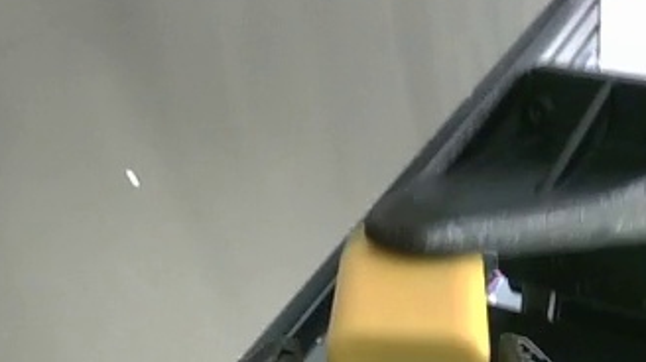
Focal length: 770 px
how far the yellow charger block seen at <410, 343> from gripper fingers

~0.031 m

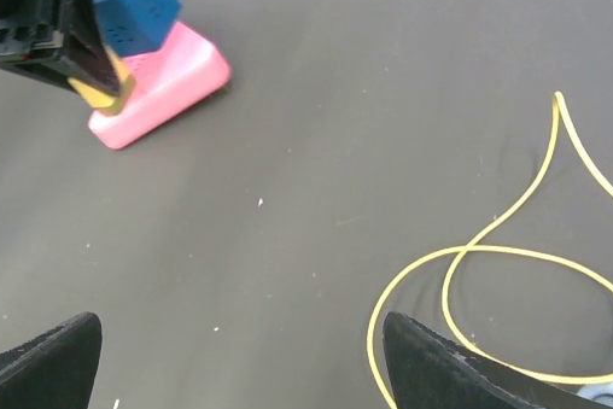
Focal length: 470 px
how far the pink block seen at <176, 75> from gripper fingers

~0.319 m

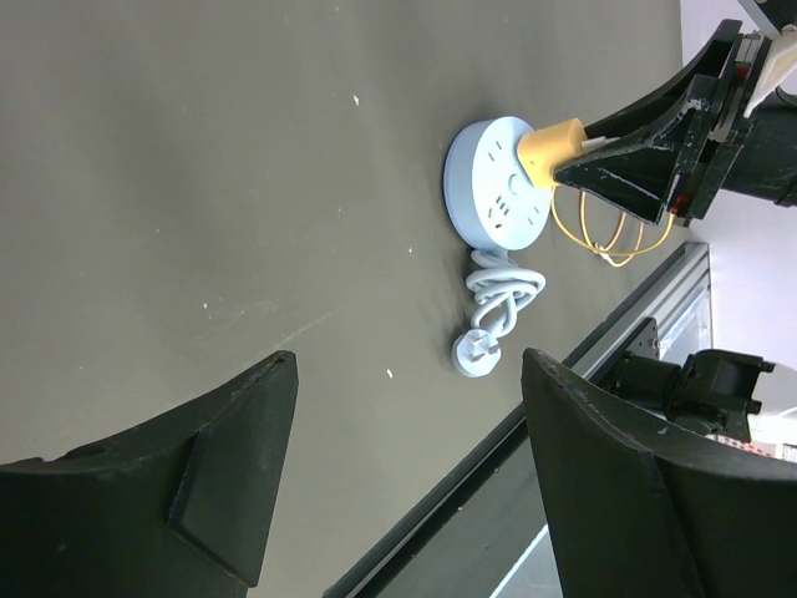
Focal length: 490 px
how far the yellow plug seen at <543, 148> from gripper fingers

~0.258 m

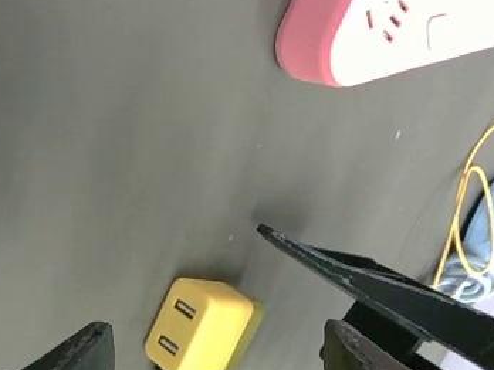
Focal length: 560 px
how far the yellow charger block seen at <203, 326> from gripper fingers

~0.087 m

